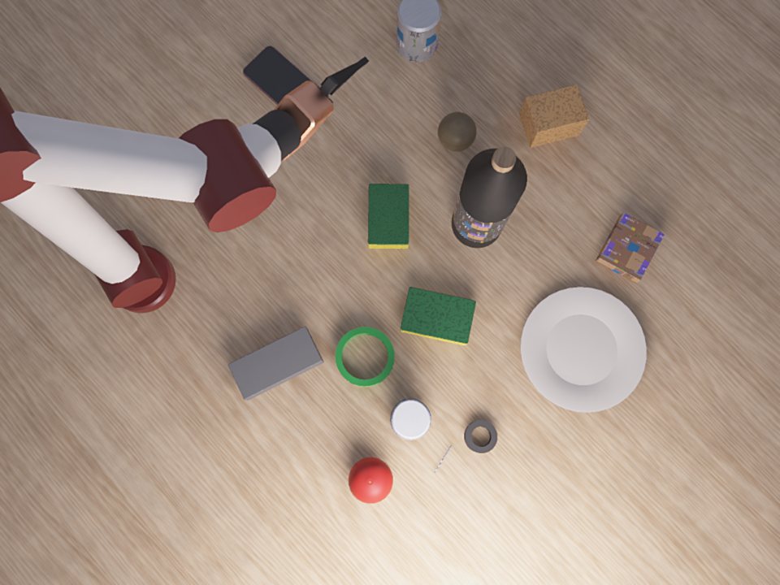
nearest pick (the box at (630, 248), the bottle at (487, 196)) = the bottle
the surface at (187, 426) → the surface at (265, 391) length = 140 mm
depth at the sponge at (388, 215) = 1231 mm
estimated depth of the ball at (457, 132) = 1226 mm
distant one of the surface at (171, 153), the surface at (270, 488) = the surface at (270, 488)
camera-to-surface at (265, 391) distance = 1198 mm
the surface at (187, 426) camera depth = 1199 mm
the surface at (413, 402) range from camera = 1094 mm
